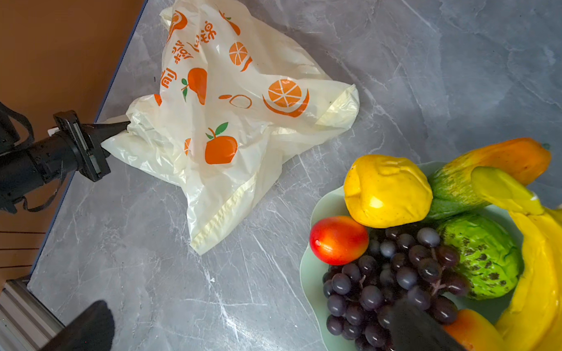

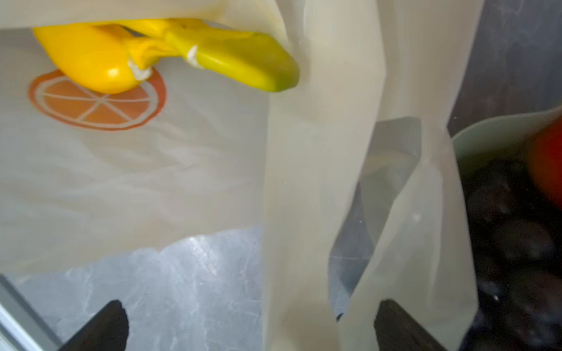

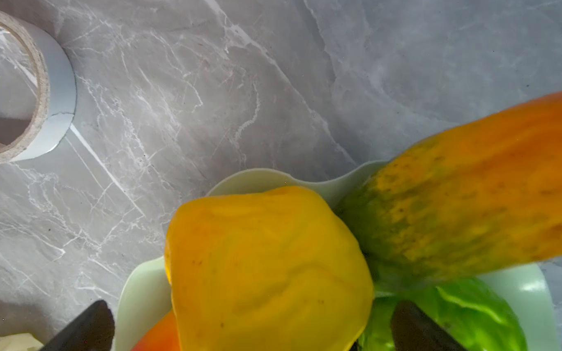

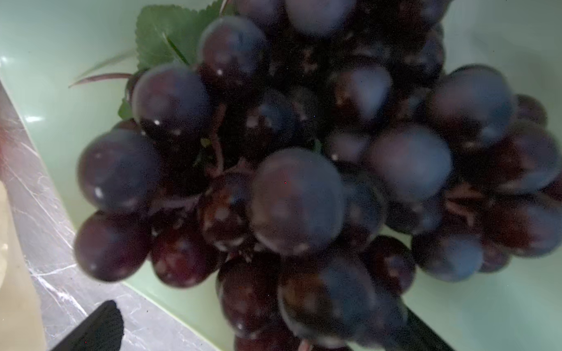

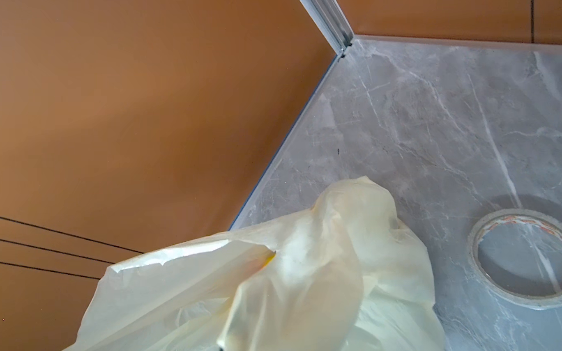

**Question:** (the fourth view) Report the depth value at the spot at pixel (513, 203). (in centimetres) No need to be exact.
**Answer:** 8 cm

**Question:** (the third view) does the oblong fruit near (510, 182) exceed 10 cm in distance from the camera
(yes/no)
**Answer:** no

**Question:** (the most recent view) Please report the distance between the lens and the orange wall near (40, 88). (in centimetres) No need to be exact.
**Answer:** 37 cm

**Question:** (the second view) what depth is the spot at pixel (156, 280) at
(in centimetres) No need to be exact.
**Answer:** 20 cm

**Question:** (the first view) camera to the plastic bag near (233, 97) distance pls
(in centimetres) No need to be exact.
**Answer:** 36 cm

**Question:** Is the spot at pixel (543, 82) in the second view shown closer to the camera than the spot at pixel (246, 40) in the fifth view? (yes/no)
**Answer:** yes

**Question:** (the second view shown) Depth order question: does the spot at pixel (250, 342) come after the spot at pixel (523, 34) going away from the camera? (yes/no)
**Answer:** yes

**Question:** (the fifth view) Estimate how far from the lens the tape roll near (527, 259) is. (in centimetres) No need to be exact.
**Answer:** 33 cm

